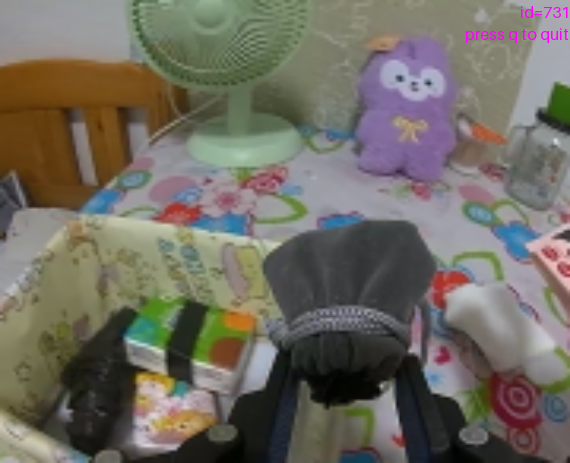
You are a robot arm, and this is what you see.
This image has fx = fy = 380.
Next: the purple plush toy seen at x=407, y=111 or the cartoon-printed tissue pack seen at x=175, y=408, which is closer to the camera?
cartoon-printed tissue pack
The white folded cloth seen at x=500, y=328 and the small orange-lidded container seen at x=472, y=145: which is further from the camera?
small orange-lidded container
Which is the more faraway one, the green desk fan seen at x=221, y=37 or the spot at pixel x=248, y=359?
green desk fan seen at x=221, y=37
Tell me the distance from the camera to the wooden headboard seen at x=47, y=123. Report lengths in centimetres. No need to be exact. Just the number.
71
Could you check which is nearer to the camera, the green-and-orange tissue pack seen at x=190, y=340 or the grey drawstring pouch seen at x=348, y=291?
grey drawstring pouch
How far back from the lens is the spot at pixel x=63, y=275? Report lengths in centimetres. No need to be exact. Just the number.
22
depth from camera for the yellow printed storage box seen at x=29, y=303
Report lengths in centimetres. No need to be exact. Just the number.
19
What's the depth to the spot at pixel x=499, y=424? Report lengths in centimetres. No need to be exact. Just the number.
22
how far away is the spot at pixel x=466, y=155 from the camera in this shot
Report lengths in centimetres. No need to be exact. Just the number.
52
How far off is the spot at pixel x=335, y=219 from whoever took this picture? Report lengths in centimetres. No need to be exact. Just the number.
42
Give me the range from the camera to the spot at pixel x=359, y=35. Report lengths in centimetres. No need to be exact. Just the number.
54
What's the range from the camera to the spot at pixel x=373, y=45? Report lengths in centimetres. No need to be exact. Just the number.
51
